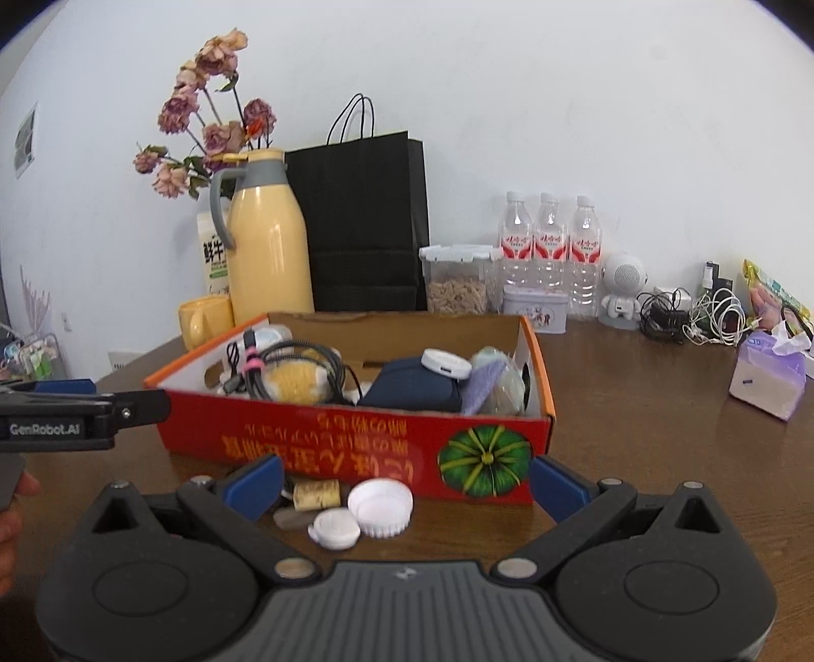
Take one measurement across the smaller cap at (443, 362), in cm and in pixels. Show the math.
Actual span ≈ 4.0 cm
Edge pixels: (422, 355), (470, 372)
Apparent span = √((470 - 422)² + (372 - 355)²) = 51 px
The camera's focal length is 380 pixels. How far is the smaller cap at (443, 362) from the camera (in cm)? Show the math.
Distance = focal length × actual span / apparent span = 380 × 4.0 / 51 = 29.8 cm
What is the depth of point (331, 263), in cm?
65.8
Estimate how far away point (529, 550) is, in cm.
6.0
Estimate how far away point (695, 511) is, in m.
0.07
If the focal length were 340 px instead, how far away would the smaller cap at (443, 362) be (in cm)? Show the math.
Distance = focal length × actual span / apparent span = 340 × 4.0 / 51 = 26.7 cm
